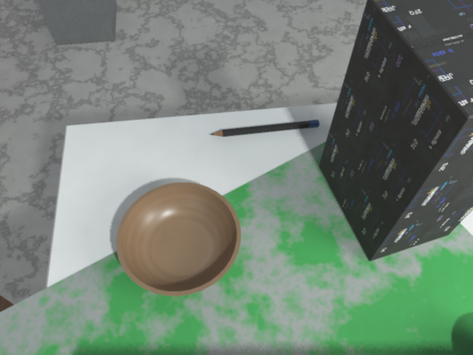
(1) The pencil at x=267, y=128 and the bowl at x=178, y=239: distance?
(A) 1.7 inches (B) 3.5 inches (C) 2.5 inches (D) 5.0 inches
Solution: D
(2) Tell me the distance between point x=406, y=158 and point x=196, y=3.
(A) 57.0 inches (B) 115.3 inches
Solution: A
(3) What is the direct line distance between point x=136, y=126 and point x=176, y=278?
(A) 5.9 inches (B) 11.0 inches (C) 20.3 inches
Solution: A
